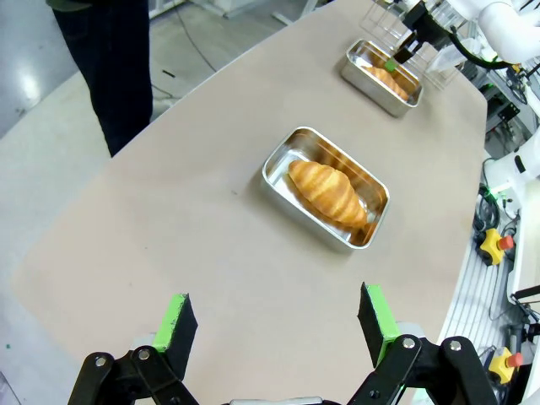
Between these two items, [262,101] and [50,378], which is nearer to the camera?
[262,101]

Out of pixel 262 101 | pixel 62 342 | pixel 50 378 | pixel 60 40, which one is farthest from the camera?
pixel 60 40

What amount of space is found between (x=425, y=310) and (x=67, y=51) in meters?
2.15

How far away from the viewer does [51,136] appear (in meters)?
1.25

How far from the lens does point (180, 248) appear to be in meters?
0.39

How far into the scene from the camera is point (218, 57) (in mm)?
1710

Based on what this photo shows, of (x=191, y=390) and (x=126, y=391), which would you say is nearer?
(x=126, y=391)

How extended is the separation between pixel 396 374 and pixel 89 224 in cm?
39.7

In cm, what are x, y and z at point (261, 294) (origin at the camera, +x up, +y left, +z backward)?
(-11.6, 1.2, -39.5)

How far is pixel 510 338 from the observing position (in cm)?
63.1

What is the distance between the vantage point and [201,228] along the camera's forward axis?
40.5 centimetres

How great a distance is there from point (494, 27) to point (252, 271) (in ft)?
1.96

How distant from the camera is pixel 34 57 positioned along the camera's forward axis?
1353mm

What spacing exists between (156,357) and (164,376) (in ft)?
0.03

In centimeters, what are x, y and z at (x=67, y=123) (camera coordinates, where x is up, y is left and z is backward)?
(43.1, 104.3, -130.0)

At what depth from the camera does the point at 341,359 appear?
391 mm

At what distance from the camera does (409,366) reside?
0.08 m

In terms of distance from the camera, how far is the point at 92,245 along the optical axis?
35.2cm

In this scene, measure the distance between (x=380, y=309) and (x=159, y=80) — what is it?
1.74m

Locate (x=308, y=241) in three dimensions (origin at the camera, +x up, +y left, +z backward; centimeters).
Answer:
(-5.0, -5.6, -44.3)

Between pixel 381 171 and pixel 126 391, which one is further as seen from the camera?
pixel 381 171

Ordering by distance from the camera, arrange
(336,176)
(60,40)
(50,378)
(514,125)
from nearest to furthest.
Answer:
(336,176)
(50,378)
(60,40)
(514,125)

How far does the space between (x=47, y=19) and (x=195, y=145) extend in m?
2.20
